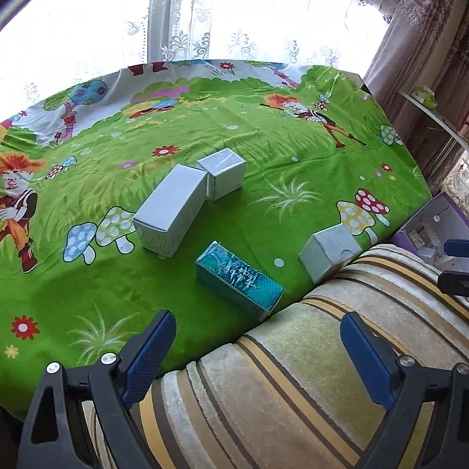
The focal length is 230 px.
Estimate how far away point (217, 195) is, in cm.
24.3
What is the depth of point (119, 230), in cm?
20.5
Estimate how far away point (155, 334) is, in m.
0.087
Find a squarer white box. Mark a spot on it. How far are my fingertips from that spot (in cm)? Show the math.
Where the fingertips would meet: at (256, 308), depth ~ 13.1 cm
Squarer white box: at (331, 248), depth ~ 18.5 cm
Ahead = object depth - fingertip depth = 18.5 - 13.1 = 5.4 cm
Right of the fingertips ~ 6.3 cm
Down from the fingertips ~ -3.6 cm
Total distance = sqrt(ahead**2 + right**2 + down**2) = sqrt(5.4**2 + 6.3**2 + (-3.6)**2) = 9.0 cm
